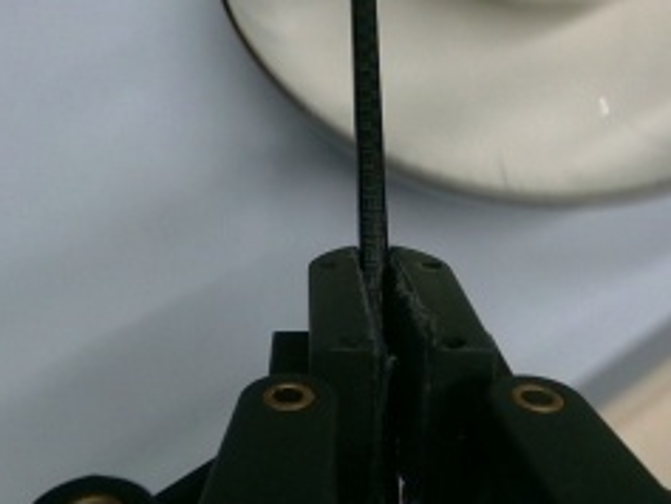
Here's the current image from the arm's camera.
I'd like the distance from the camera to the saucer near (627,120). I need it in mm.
about 190mm

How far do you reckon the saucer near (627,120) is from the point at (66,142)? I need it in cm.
about 17.2cm

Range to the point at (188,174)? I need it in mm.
about 183mm

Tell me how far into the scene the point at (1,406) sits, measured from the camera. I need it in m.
about 0.153m

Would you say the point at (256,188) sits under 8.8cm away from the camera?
no

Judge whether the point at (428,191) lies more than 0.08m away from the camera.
yes

